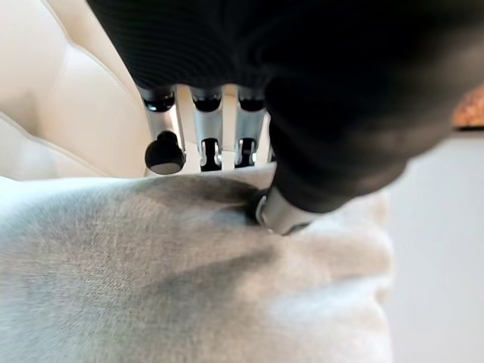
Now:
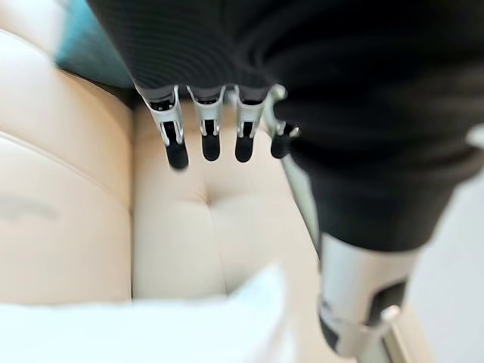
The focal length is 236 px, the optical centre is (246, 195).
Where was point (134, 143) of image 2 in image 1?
hidden
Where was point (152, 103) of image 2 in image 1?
on the gripper
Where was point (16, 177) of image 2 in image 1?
[109, 73]
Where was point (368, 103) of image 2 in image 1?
on the gripper
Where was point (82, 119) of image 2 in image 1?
hidden
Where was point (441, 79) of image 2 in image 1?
on the gripper
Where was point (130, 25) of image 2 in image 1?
on the gripper
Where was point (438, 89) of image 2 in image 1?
on the gripper
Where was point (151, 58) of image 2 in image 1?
on the gripper
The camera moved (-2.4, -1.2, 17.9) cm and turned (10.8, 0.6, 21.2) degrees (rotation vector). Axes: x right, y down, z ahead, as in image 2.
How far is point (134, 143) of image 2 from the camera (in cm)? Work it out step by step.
Same point in image 1: hidden, so can't triangulate
Estimated depth ≈ 58.3 cm
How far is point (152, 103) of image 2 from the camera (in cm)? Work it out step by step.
Same point in image 1: it moves with the camera, so can't triangulate
Estimated depth ≈ 12.8 cm
